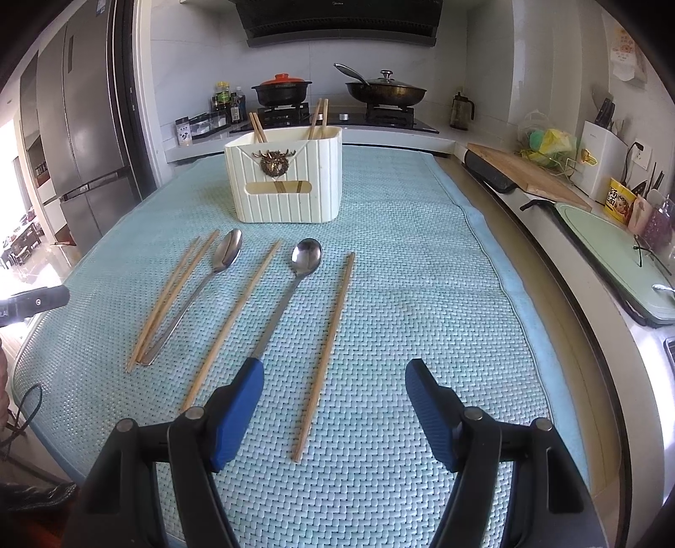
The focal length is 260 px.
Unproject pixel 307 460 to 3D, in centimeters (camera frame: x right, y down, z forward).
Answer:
(-1.8, 11.6, 15.0)

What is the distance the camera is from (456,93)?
0.91 metres

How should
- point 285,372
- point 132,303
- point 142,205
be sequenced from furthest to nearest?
point 142,205, point 132,303, point 285,372

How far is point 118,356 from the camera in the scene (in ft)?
0.66

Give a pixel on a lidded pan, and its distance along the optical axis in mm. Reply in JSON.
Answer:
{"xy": [386, 91], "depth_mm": 702}

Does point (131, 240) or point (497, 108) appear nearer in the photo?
point (131, 240)

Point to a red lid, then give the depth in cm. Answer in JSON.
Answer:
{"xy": [282, 79], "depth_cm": 76.2}

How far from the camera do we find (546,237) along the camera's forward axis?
0.955ft

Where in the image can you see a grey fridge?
(80,139)

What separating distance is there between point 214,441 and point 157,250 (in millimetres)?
385

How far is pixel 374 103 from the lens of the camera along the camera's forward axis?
0.78m

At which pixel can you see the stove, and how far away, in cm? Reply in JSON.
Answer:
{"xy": [338, 120], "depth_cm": 77.0}

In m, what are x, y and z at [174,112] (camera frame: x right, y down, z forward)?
(-0.633, -0.713, 0.699)

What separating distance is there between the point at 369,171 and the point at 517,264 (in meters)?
0.38

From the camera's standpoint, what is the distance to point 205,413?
71mm

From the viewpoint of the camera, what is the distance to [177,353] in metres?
0.21

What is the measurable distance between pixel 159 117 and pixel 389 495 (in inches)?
44.95

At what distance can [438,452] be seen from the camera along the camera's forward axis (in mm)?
70

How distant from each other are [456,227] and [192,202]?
502 millimetres

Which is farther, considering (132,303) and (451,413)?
(132,303)

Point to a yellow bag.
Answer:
(549, 143)

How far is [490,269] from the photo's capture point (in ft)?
0.96

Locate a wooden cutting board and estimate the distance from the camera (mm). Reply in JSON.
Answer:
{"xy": [527, 175], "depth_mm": 384}
